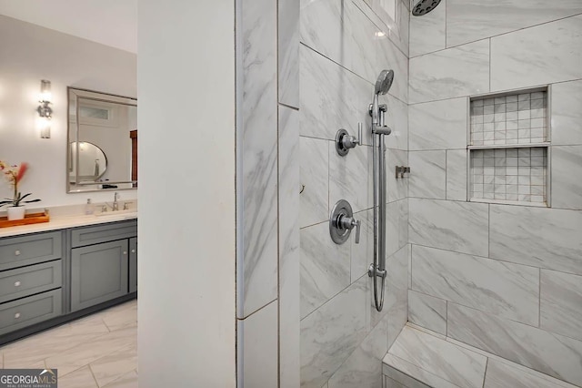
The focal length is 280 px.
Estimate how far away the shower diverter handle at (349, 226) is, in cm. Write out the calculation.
Edge pixels: (339, 218), (360, 241)
Physical size ≈ 12.3 cm
Apparent size = √((360 − 339)² + (241 − 218)²) = 31 px
Depth = focal length × physical size ÷ apparent size = 280 × 12.3 ÷ 31 = 111.1 cm
